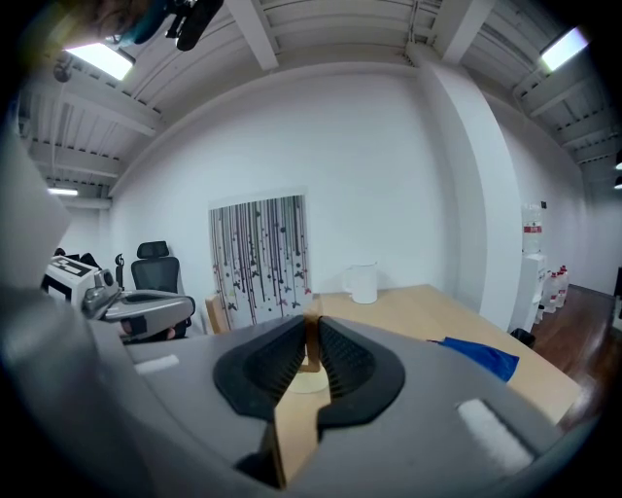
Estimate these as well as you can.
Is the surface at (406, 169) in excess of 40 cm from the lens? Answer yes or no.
yes

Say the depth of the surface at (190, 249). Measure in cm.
114.7 cm

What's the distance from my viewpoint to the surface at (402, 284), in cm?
89.8 cm

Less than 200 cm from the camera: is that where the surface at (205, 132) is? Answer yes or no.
yes

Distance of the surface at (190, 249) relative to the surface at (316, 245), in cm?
119.5 cm

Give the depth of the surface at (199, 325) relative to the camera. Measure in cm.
121.6 cm

